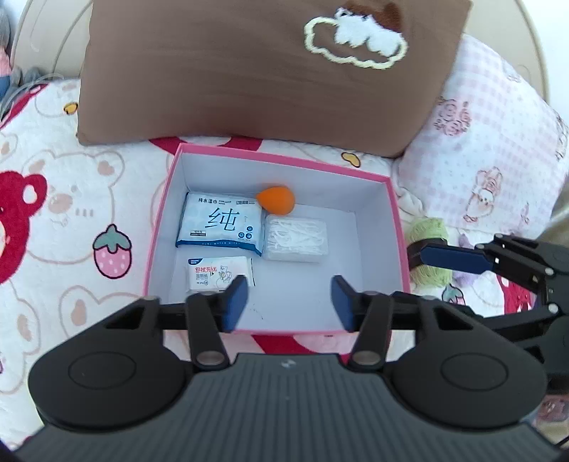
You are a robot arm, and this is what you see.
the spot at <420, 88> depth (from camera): 36.5 cm
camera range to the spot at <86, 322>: 25.4 cm
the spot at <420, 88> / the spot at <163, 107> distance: 41.4 cm
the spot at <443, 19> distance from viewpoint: 27.4 cm
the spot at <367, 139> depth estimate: 45.6 cm
